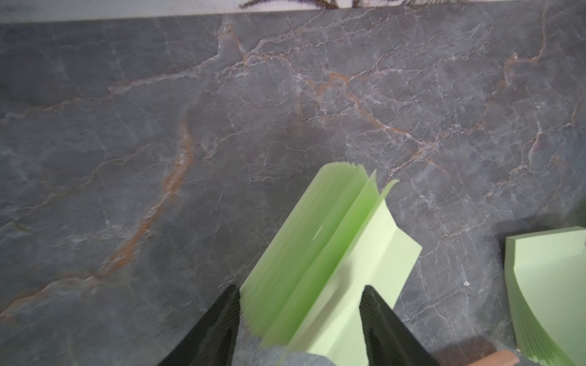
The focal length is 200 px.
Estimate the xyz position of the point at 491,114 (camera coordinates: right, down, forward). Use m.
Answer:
(0.155, -0.050, 0.163)

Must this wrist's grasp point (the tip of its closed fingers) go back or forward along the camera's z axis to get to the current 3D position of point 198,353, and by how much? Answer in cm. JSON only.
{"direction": "back", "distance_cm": 3.6}

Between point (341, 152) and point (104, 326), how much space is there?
0.460 ft

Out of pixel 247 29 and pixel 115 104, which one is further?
pixel 247 29

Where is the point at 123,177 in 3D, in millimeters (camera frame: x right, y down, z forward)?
(-84, -1, 98)

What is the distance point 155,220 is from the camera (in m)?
0.10

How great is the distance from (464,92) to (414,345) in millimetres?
176

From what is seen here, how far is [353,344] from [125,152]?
0.488 ft

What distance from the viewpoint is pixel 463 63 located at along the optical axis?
0.16 metres

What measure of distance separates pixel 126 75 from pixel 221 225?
86 mm

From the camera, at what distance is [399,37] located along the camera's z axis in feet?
0.50

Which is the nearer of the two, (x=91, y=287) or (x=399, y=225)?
(x=91, y=287)

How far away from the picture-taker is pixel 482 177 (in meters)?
0.15

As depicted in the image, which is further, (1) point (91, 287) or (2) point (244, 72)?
(2) point (244, 72)

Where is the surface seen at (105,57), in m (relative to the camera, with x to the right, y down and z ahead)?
(-0.097, -0.058, 0.103)

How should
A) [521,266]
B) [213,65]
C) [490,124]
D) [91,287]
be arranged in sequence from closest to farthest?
[91,287] < [213,65] < [521,266] < [490,124]

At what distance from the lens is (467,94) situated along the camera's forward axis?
0.16m

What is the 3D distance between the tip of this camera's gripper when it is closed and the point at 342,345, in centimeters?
4.1

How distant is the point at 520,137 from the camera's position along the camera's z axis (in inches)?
6.58

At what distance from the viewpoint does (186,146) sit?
0.11 metres

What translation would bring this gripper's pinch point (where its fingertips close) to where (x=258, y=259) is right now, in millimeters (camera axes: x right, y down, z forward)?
(-20, -12, 11)

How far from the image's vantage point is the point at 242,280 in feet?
0.34

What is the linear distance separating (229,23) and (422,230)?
0.558 feet

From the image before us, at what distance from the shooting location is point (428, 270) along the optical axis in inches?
5.12

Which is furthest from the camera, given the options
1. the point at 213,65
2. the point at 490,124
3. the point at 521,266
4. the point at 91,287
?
the point at 490,124

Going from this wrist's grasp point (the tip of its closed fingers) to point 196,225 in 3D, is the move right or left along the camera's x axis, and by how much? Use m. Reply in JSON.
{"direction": "left", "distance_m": 0.051}
